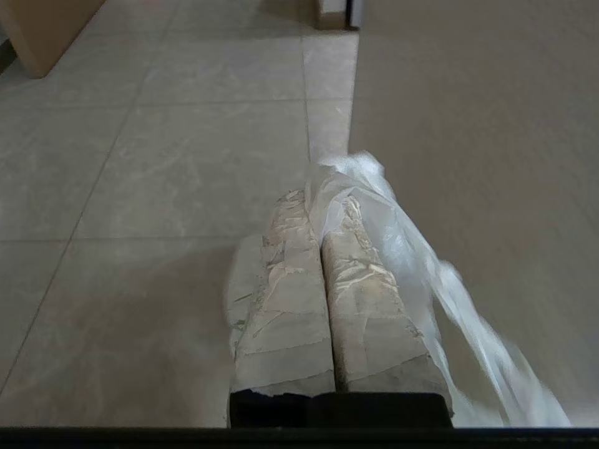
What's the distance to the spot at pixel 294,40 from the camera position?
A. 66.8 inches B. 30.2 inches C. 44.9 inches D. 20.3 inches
A
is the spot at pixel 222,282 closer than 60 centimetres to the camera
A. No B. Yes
A
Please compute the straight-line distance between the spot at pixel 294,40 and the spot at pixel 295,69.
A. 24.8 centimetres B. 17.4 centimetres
A
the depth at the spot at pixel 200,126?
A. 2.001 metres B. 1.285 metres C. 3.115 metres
B
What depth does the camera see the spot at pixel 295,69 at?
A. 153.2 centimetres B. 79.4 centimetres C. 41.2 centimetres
A
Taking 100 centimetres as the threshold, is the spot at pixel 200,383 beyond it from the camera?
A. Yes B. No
B
